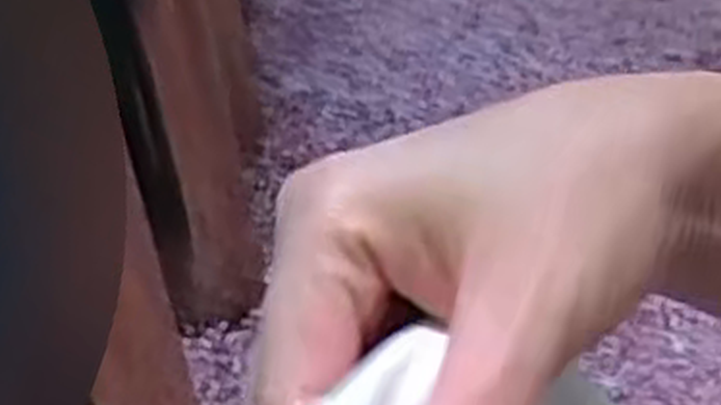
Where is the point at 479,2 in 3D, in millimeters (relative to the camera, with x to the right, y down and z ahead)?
(131, -222, 1360)

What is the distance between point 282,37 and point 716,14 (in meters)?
0.464

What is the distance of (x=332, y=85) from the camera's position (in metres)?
1.263

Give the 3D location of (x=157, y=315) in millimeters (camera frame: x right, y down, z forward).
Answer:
(-136, 75, 814)

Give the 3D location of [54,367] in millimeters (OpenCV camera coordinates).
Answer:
(-156, 84, 623)

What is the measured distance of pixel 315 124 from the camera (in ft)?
3.938

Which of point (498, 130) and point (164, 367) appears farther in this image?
point (164, 367)

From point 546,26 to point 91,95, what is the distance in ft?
2.504

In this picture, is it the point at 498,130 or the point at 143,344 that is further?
the point at 143,344

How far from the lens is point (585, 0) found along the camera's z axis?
1.326 meters

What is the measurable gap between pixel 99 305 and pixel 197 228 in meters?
0.358

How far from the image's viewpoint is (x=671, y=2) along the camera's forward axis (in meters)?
1.311

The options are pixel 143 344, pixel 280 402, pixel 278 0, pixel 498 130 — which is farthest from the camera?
pixel 278 0

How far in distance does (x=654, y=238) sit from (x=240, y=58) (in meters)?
0.998

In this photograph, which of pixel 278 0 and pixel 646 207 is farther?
pixel 278 0

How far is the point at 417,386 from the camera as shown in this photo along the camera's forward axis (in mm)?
233

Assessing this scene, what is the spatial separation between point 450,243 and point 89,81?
0.423 m

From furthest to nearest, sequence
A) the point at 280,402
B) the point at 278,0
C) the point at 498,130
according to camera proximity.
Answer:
1. the point at 278,0
2. the point at 498,130
3. the point at 280,402

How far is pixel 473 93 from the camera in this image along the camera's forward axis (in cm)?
124.2

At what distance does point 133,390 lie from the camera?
2.696 ft

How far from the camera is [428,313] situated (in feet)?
0.817

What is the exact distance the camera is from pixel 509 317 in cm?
23.6

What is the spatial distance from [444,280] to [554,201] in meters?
0.027
